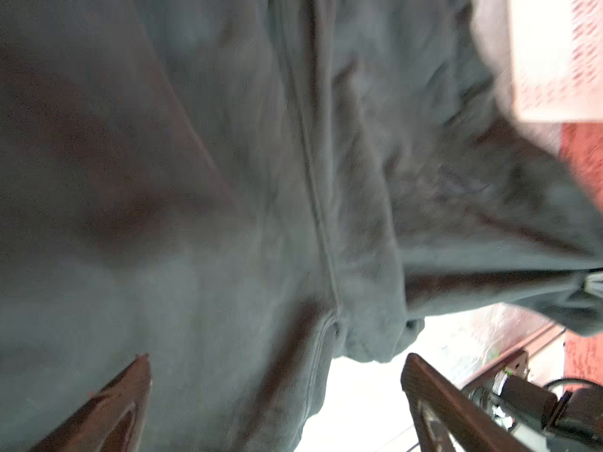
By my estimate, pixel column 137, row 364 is 8.3 cm from the camera.
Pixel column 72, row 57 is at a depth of 14.1 cm.
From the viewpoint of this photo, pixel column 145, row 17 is 15.8 cm away.
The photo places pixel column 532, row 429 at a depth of 38.1 cm.
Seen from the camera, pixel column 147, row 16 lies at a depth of 15.9 cm.
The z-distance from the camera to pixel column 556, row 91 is 43.6 cm.
